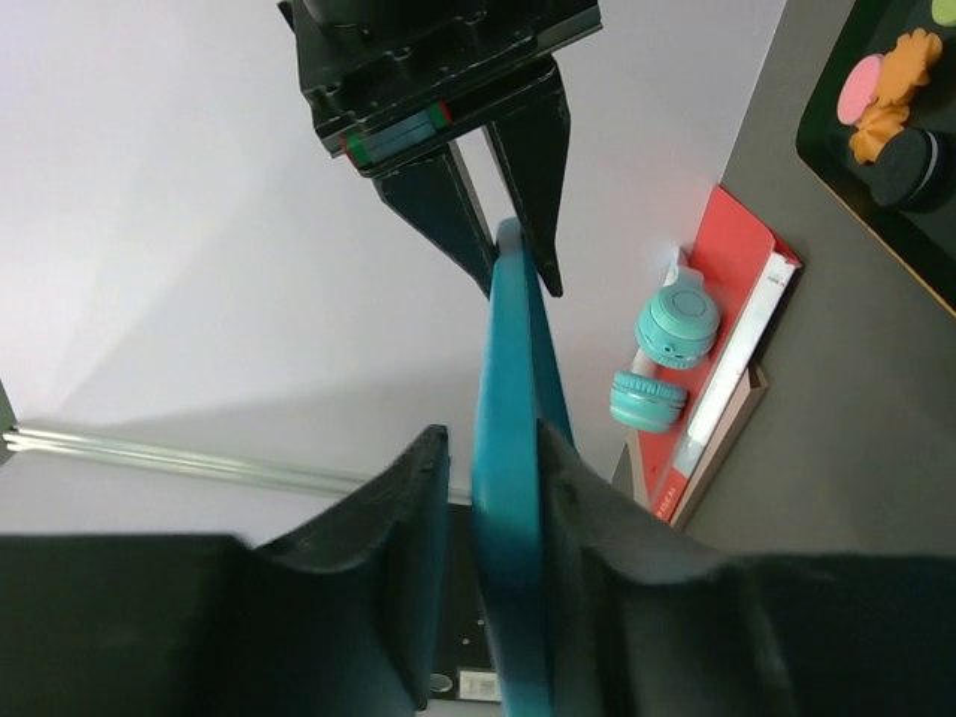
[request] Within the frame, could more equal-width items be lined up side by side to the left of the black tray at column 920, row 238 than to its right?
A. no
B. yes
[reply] B. yes
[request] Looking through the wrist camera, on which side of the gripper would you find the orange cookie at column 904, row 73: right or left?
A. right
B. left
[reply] A. right
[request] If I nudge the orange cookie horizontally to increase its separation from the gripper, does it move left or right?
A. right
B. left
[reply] A. right
